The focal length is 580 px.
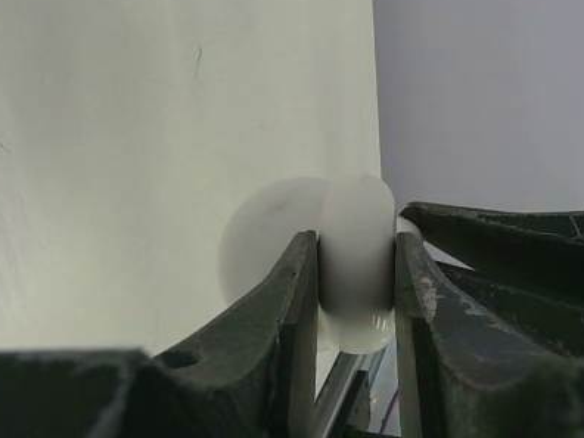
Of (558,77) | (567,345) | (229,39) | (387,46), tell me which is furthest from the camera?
(387,46)

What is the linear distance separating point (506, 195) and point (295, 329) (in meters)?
0.666

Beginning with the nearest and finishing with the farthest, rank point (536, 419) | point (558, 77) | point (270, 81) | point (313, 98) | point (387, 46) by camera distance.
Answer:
point (536, 419)
point (270, 81)
point (313, 98)
point (558, 77)
point (387, 46)

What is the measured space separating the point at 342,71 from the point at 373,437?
1.113 ft

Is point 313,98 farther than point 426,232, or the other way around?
point 313,98

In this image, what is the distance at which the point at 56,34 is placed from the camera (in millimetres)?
214

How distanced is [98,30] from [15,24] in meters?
0.039

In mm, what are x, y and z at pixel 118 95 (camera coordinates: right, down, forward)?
(-72, -52, 247)

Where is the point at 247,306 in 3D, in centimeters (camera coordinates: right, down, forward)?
(-0.7, 1.4, 9.8)

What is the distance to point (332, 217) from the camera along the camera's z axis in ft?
0.471

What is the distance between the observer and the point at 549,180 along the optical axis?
0.670 m

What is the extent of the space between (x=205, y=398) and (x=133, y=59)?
0.783ft

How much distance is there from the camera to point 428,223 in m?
0.176

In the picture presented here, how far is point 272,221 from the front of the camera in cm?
16.1

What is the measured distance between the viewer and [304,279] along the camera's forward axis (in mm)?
112

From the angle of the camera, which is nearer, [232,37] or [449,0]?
[232,37]

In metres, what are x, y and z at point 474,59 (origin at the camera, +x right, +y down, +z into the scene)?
(0.213, -0.186, 0.643)

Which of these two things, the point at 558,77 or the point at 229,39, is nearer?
the point at 229,39

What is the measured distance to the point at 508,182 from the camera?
2.264 ft

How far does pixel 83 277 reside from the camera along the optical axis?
0.239 m

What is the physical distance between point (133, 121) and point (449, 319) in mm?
201

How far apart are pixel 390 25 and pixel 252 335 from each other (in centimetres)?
63.8

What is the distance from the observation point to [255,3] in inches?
13.89
